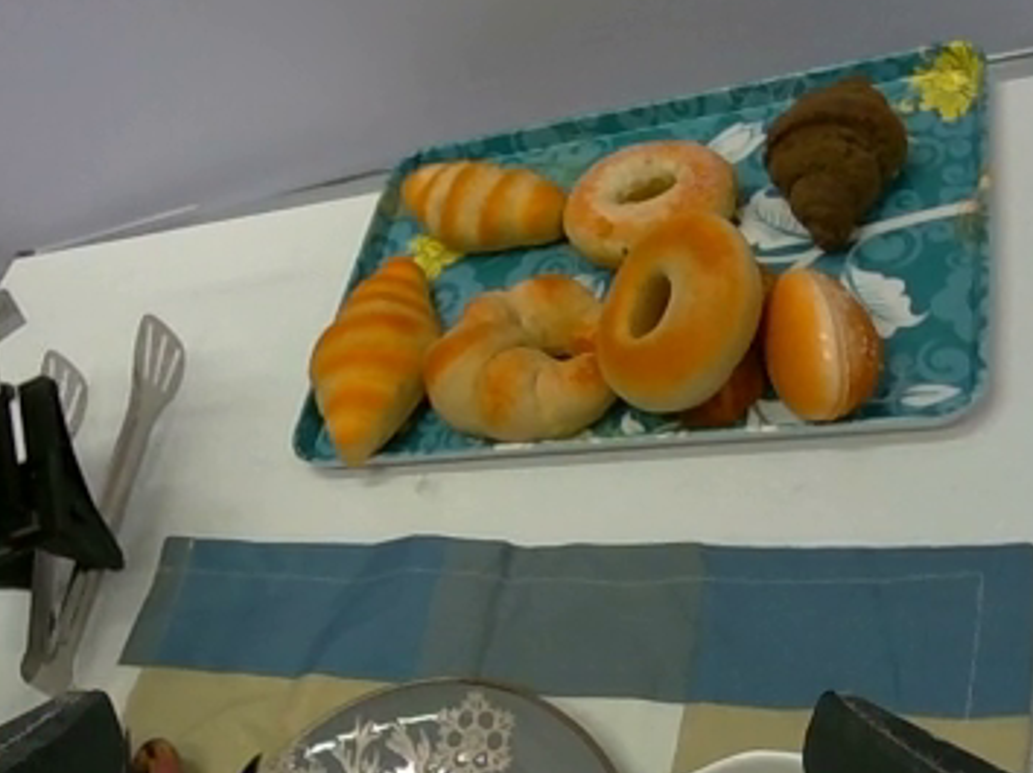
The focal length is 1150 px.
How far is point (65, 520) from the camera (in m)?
0.637
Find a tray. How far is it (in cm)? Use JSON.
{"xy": [914, 266], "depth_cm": 57.1}
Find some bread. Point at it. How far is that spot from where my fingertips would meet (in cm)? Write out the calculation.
Where the fingertips would meet: pixel (454, 717), depth ≈ 14.9 cm
Bread: pixel (369, 354), depth ≈ 63.6 cm
Ahead = object depth - fingertip depth = 63.6 - 14.9 = 48.7 cm
Right of the fingertips ≈ -4.7 cm
Down from the fingertips ≈ -13.2 cm
Distance = √(ahead² + right² + down²) = √(48.7² + (-4.7)² + (-13.2)²) = 50.7 cm
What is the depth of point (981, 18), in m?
0.630
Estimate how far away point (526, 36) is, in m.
0.711
